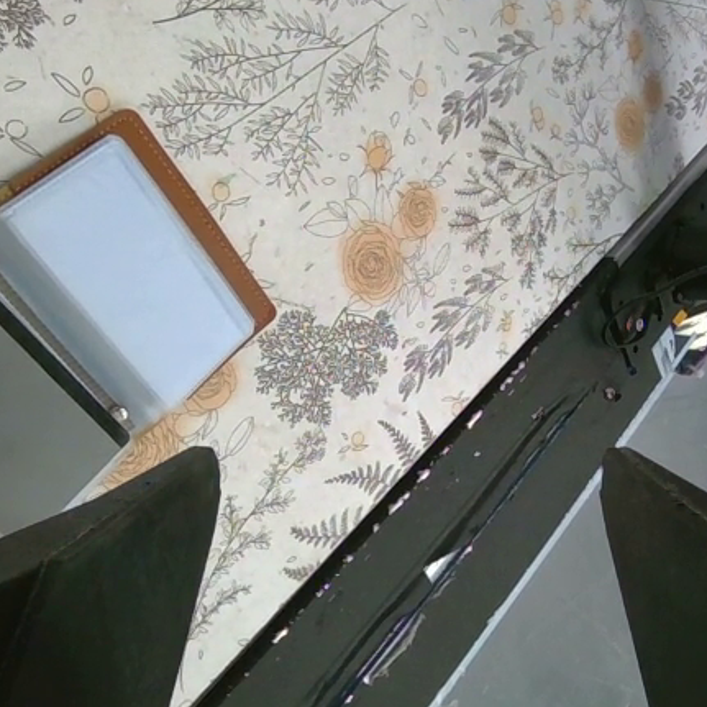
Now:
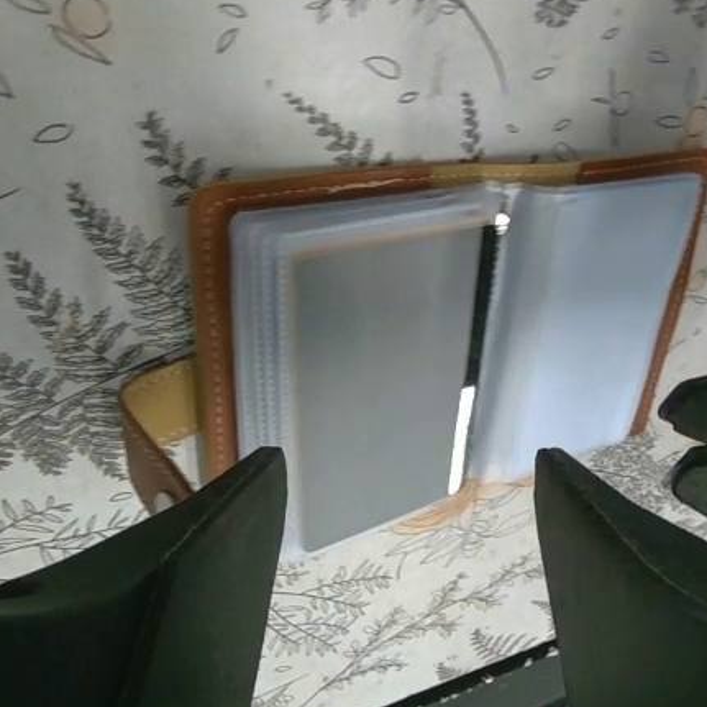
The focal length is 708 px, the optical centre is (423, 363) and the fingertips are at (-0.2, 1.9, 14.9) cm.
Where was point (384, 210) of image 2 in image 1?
out of view
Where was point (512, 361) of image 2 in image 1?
[82, 338]
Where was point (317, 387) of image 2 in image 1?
out of view
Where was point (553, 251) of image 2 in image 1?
[33, 253]
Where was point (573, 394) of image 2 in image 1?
[163, 327]
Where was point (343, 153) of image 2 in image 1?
out of view
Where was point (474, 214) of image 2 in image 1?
out of view
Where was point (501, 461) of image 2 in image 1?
[150, 403]
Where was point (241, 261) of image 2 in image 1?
out of view
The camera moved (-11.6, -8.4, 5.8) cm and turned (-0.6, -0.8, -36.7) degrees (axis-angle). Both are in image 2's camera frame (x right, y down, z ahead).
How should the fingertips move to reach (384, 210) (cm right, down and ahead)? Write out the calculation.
Same point in image 1: out of view, so can't triangulate
Depth by eye ≈ 15.6 cm
Right of the camera = (x - centre x) · depth / focal length = (384 - 423) · 15.6 / 708 = -0.9 cm
Down from the camera = (y - centre y) · depth / focal length = (210 - 363) · 15.6 / 708 = -3.4 cm
Offset = (right, down, depth) - fingertips = (-0.9, -3.4, 15.6) - (-0.2, 1.9, 14.9) = (-0.7, -5.3, 0.7) cm
Would closing now pinch that exact spot? no
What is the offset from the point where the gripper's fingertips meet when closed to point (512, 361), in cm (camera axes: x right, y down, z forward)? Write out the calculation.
Same point in image 1: (82, 338)
Lens distortion: small
Without the rotation = (82, 338) rotated by (0.6, 0.8, 36.7) degrees = (177, 136)
Disparity in x = 177 - 512 = -335 px
Pixels from centre = 177 - 423 = -246 px
Depth = (focal length · move right - pixels from centre · move ahead) / disparity = (708 · (-11.6) - (-246) · 5.8) / (-335) = (-8212.8 - (-1426.8)) / (-335) = -6786 / (-335) = 20.3 cm
Right of the camera = (x - centre x) · depth / focal length = (512 - 423) · 20.3 / 708 = 2.6 cm
Down from the camera = (y - centre y) · depth / focal length = (361 - 363) · 20.3 / 708 = -0.1 cm
Offset = (right, down, depth) - fingertips = (2.6, -0.1, 20.3) - (-0.2, 1.9, 14.9) = (2.8, -2.0, 5.4) cm
Would closing now pinch that exact spot? no
